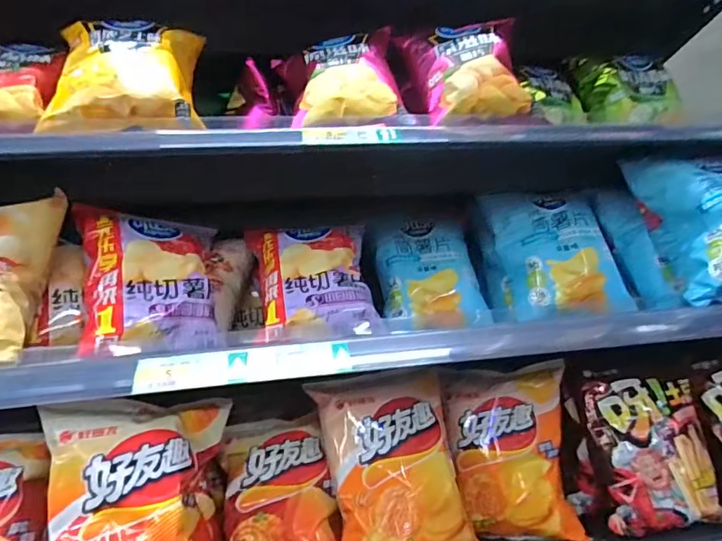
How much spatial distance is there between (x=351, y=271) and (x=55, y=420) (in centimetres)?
34.4

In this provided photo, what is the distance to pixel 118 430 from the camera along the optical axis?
460 millimetres

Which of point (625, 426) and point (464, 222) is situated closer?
point (625, 426)

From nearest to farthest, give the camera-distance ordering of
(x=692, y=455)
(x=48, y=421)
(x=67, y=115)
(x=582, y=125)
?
(x=48, y=421)
(x=67, y=115)
(x=692, y=455)
(x=582, y=125)

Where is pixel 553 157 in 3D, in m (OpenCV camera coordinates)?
(0.284, -0.167, 0.746)

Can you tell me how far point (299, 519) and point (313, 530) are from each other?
19 millimetres

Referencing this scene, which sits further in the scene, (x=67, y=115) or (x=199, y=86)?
(x=199, y=86)

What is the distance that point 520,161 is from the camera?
0.76 meters

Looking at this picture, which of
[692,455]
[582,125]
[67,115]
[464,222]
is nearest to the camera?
[67,115]

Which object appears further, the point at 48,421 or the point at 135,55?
the point at 135,55

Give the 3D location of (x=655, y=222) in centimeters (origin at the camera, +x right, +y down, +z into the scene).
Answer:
(39.3, -6.5, 67.6)

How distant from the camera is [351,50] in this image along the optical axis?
0.61 metres

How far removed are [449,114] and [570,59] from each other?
325 mm

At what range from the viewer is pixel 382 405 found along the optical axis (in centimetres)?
57.6

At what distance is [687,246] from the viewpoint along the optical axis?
0.62 metres

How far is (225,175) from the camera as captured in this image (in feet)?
2.59

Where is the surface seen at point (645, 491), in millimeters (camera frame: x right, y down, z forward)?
(331, 258, 592)

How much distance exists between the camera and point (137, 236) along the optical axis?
571mm

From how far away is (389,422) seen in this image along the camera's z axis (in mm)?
567

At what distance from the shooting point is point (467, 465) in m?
0.64

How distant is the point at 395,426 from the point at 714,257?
1.361 ft

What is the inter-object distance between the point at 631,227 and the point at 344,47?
1.534 feet

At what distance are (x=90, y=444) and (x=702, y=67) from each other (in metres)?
1.13
